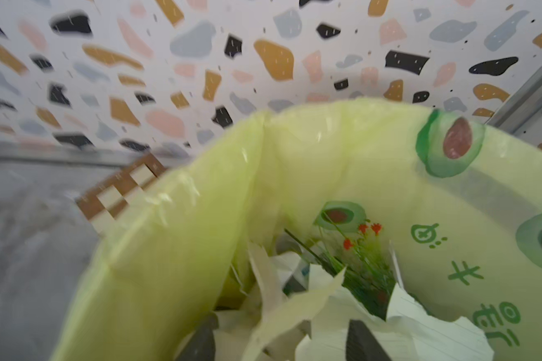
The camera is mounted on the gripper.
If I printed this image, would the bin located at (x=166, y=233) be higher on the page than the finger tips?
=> Yes.
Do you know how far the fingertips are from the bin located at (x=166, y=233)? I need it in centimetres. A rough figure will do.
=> My estimate: 6 cm.
